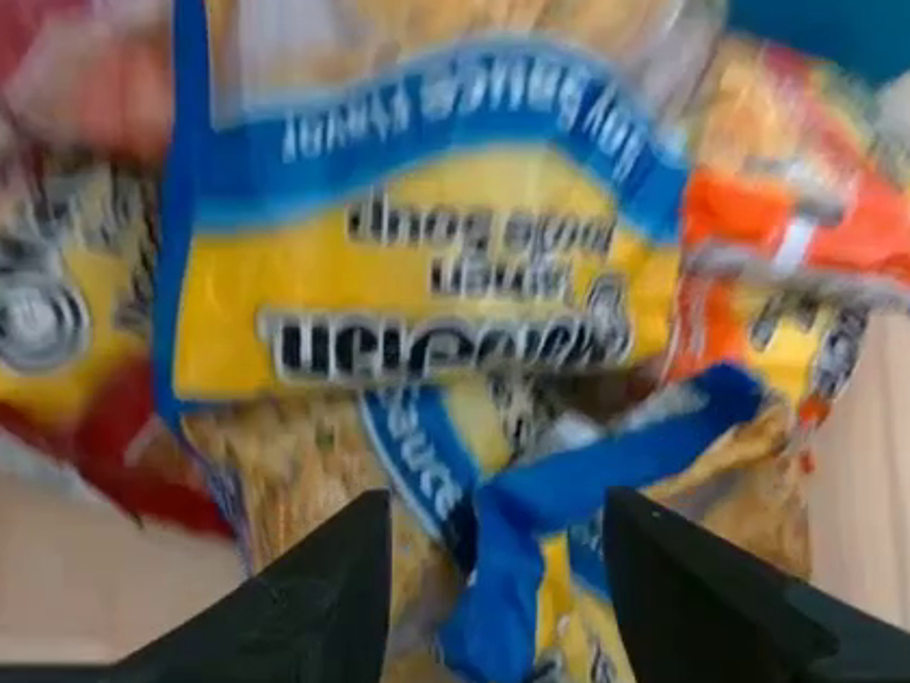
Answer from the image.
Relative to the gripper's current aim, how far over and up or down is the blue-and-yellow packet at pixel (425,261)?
left 0.01 m, up 0.03 m
